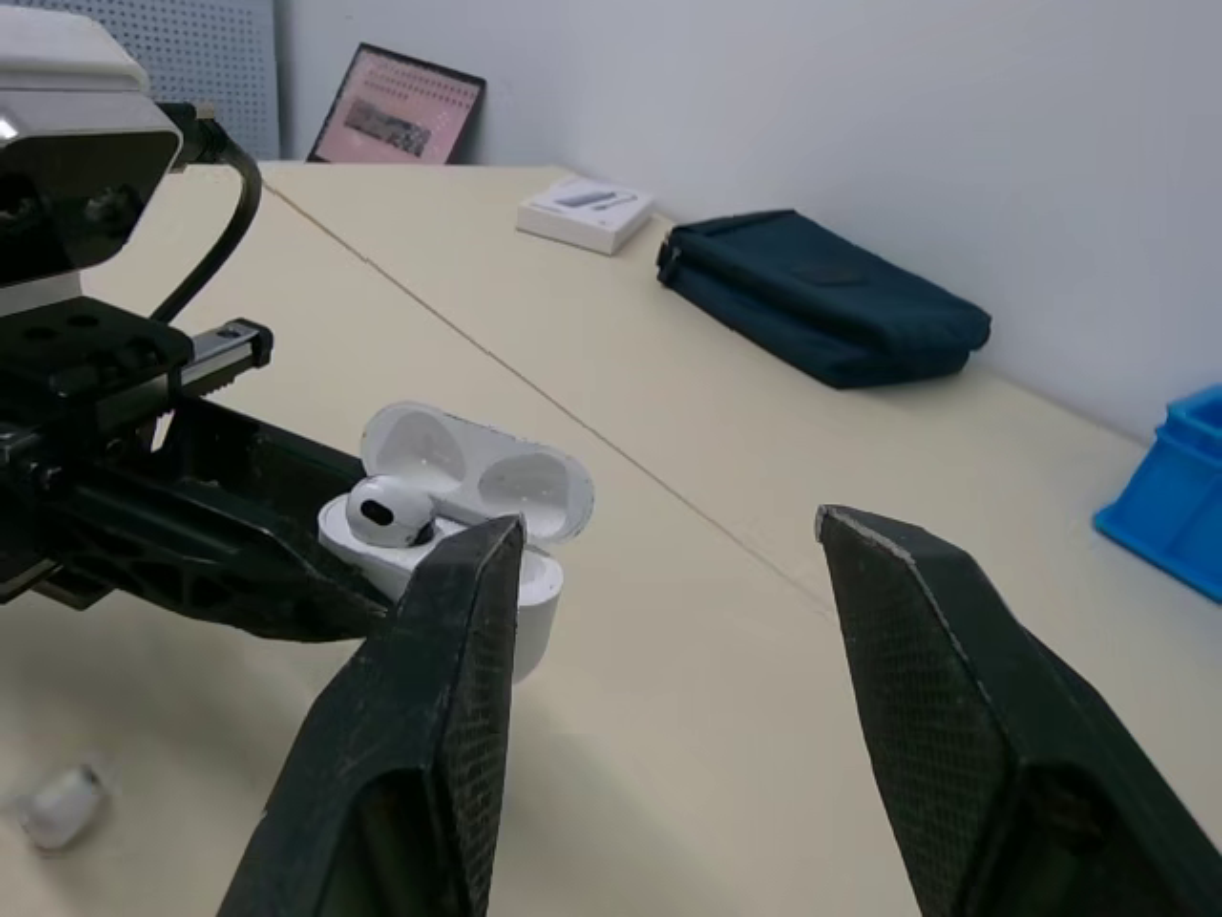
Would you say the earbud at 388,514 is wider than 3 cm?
no
